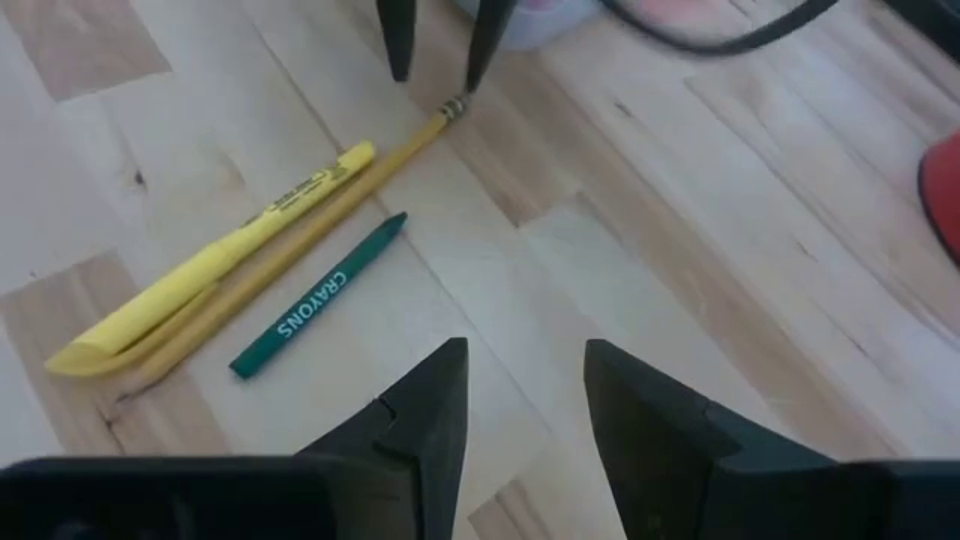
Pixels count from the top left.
To spot the yellow highlighter @ (212,267) near the end of an edge-to-edge sweep of the photo, should the sweep begin at the right or left edge?
(A) left (B) right
(B) right
If the two vertical halves of the frame changed places, would the yellow highlighter @ (212,267) be found to the left of the centre line?
(A) no (B) yes
(A) no
